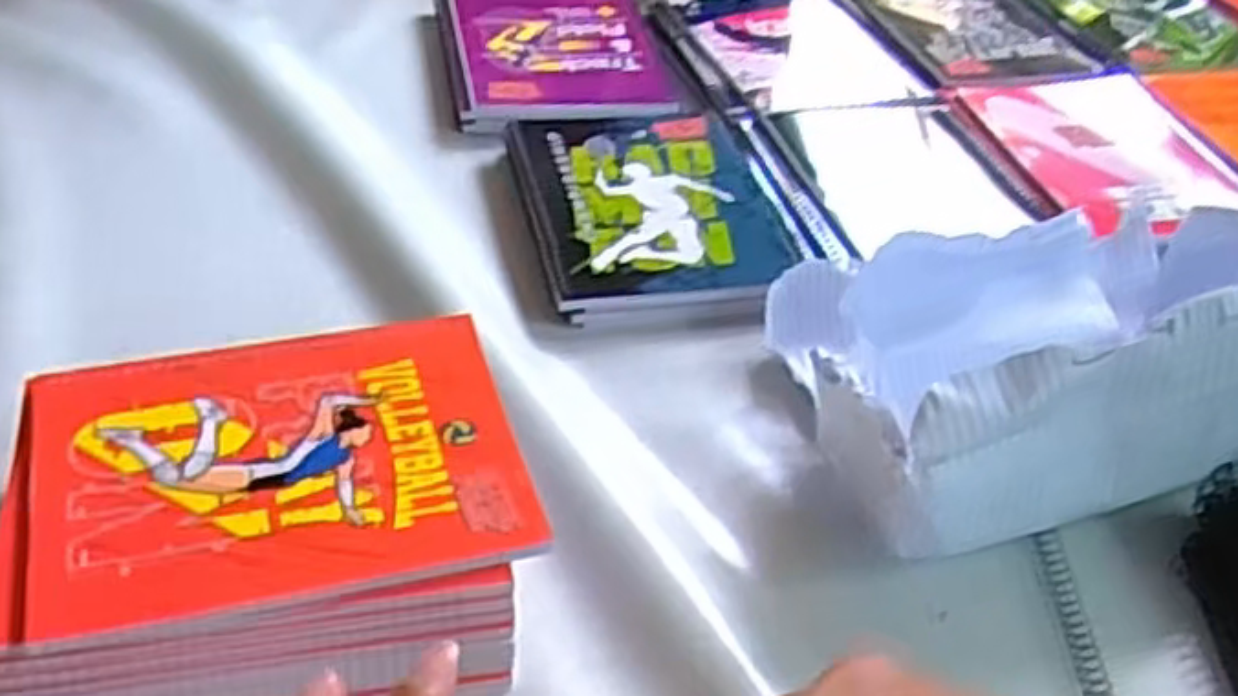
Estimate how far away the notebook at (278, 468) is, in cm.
51.2
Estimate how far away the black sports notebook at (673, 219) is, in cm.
74.9
